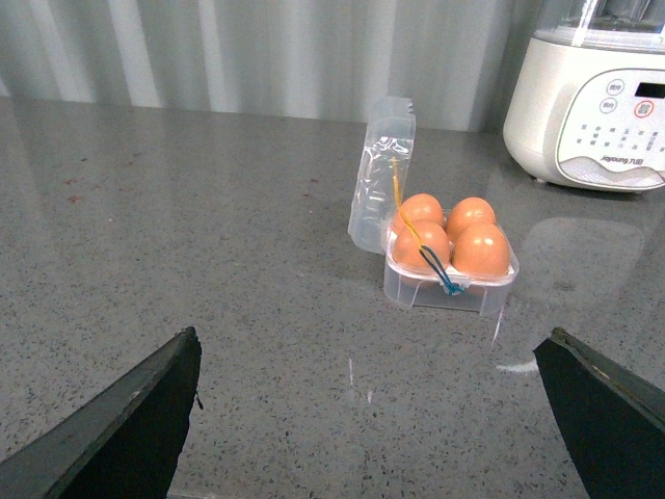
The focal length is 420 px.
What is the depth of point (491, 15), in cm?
65.3
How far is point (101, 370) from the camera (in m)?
0.25
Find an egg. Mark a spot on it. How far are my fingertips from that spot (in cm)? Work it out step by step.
Where the fingertips would meet: pixel (367, 343), depth ≈ 10.2 cm
Egg: pixel (481, 254), depth ≈ 29.6 cm
Forward = object depth − fingertip depth = 29.6 − 10.2 = 19.4 cm
Right of the fingertips ≈ 9.9 cm
Down from the fingertips ≈ -2.3 cm
Total distance = √(forward² + right² + down²) = √(19.4² + 9.9² + (-2.3)²) = 21.9 cm
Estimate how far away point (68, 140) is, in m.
0.60
